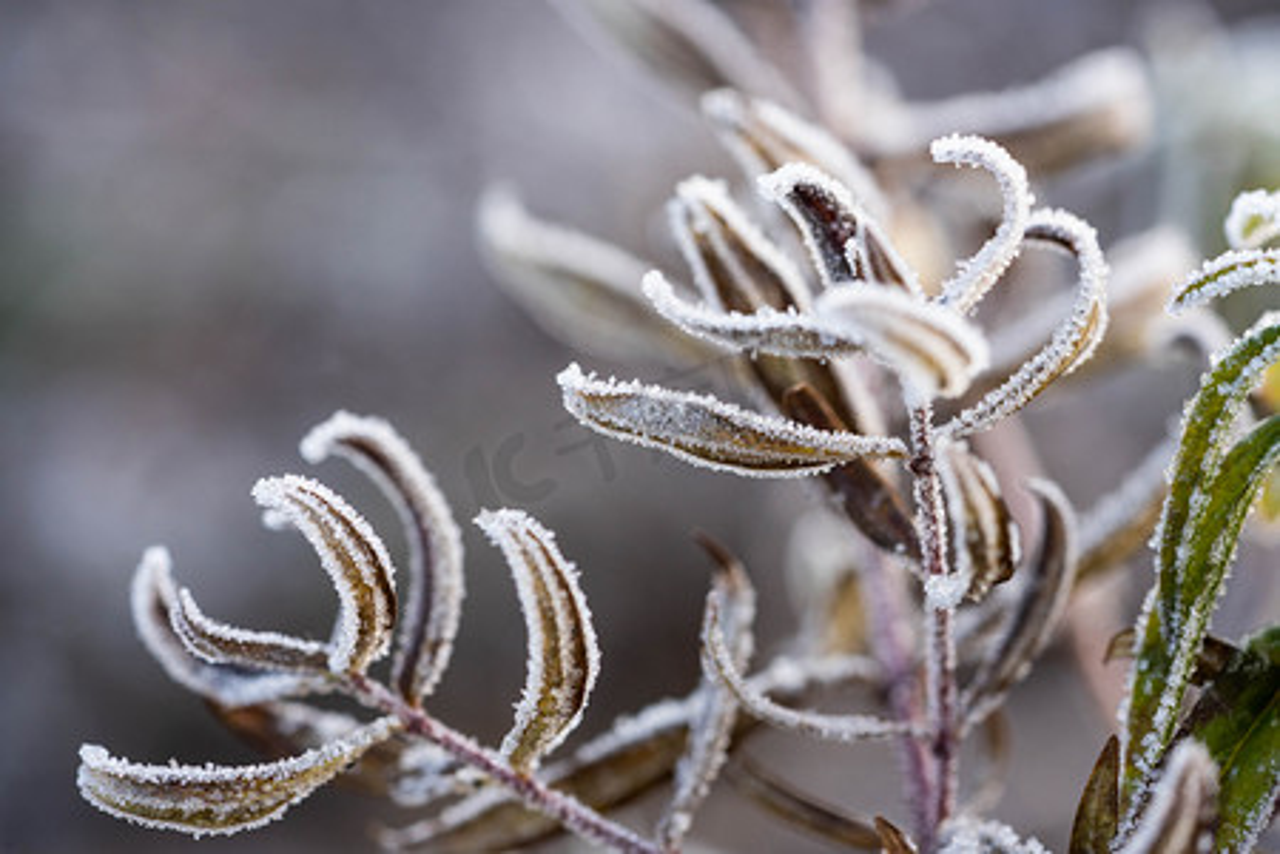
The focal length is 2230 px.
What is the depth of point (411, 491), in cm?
21.3
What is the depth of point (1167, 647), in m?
0.195
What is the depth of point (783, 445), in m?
0.195
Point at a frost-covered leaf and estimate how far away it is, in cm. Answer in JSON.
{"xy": [712, 428], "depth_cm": 19.5}
